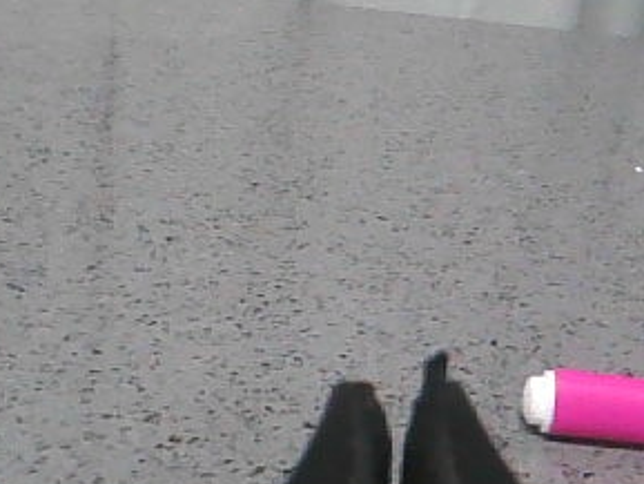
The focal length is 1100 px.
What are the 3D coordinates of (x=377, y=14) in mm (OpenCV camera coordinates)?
(31, -127, 606)

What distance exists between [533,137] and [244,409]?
231mm

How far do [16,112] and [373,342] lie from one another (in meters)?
0.203

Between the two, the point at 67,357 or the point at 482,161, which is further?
the point at 482,161

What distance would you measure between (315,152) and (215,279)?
10.8cm

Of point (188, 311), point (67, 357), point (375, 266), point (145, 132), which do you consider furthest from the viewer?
point (145, 132)

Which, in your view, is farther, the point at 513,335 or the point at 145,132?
the point at 145,132

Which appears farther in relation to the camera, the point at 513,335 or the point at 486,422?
the point at 513,335

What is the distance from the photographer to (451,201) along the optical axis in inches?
15.52

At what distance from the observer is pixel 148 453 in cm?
26.0

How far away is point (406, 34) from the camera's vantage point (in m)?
0.576

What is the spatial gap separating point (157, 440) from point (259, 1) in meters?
0.393

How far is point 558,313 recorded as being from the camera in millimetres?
329

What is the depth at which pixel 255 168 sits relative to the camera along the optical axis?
40.7 centimetres

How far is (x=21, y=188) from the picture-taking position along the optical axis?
14.86 inches

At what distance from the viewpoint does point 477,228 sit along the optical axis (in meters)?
0.375

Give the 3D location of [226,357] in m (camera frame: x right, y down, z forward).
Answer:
(-0.025, 0.030, 0.295)

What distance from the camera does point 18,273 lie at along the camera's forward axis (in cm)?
32.8

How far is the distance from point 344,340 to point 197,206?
92mm

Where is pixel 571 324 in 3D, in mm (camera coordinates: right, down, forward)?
(74, 24, 323)

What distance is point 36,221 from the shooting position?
0.357 metres

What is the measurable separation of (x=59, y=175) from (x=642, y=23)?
377 millimetres

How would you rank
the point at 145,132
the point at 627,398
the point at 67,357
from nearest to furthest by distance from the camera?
the point at 627,398 < the point at 67,357 < the point at 145,132
